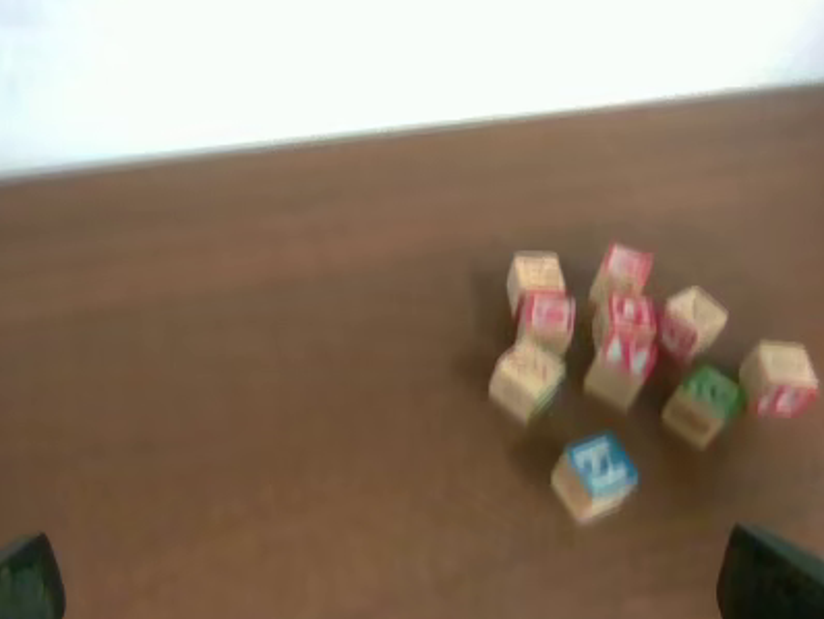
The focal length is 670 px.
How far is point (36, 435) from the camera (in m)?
0.38
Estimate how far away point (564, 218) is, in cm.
53.8
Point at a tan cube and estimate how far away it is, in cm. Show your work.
Position in the image: (777, 371)
Edges: (779, 342), (779, 417)
Size in pixels = 417 - 342 = 75 px
True size ~ 4.8 cm
Distance from the camera = focal length * true size / size in pixels = 670 * 4.8 / 75 = 42.9 cm
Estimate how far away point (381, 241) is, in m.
0.50
